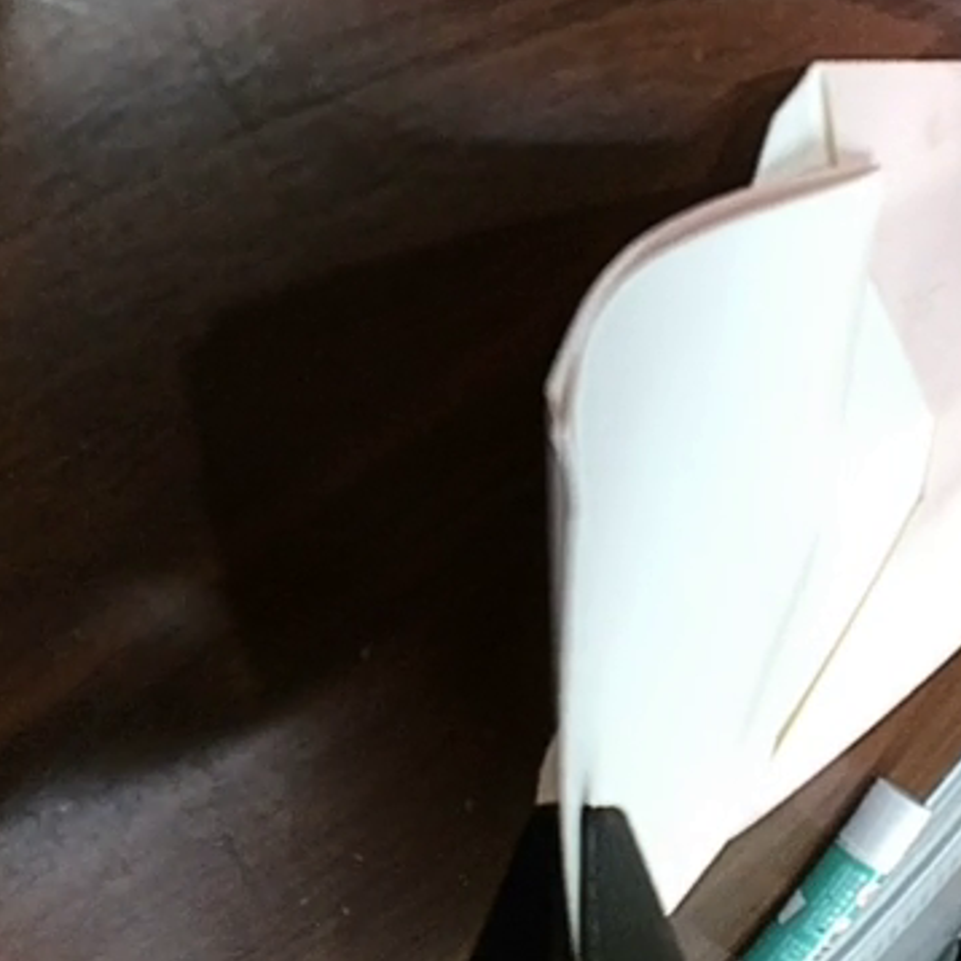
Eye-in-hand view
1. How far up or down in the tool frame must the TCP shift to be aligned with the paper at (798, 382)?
Up 2.9 cm
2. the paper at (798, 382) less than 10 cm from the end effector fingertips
Yes
